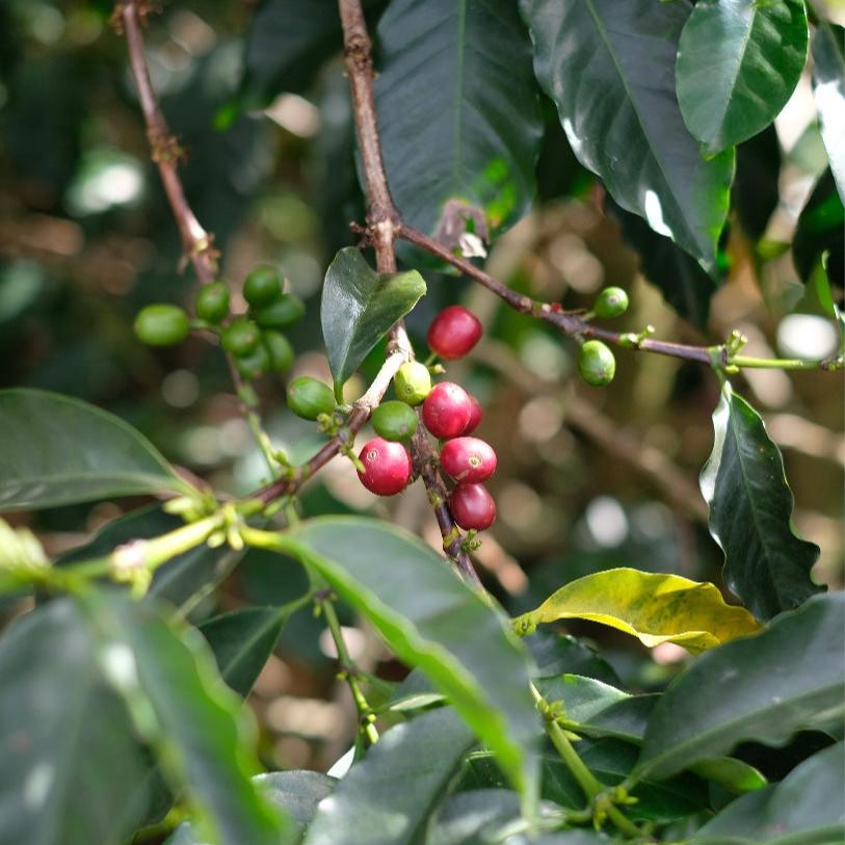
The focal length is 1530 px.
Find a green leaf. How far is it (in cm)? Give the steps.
Location: (432, 627)
Edge pixels: (328, 517), (534, 795)
Size in the image = sqrt((534 - 328)^2 + (795 - 517)^2) = 346 px
Real size: about 6.3 cm
Distance from the camera = focal length * real size / size in the image = 1530 * 6.3 / 346 = 27.9 cm
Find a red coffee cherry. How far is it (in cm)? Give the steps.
Location: (385, 467)
Edge pixels: (379, 438), (389, 495)
Size in the image = sqrt((389 - 379)^2 + (495 - 438)^2) = 58 px
Real size: about 1.3 cm
Distance from the camera = focal length * real size / size in the image = 1530 * 1.3 / 58 = 34.3 cm
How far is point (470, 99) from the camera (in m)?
0.411
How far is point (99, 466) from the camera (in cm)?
32.1
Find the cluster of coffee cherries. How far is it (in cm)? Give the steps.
Location: (440, 422)
Edge pixels: (436, 318), (460, 526)
Size in the image = sqrt((460 - 436)^2 + (526 - 318)^2) = 209 px
Real size: about 4.7 cm
Distance from the camera = focal length * real size / size in the image = 1530 * 4.7 / 209 = 34.4 cm
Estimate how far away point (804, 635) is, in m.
0.323
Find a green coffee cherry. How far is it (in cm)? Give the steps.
Location: (161, 325)
Edge pixels: (135, 326), (189, 323)
Size in the image = sqrt((189 - 135)^2 + (326 - 323)^2) = 54 px
Real size: about 1.5 cm
Distance from the camera = focal length * real size / size in the image = 1530 * 1.5 / 54 = 42.5 cm
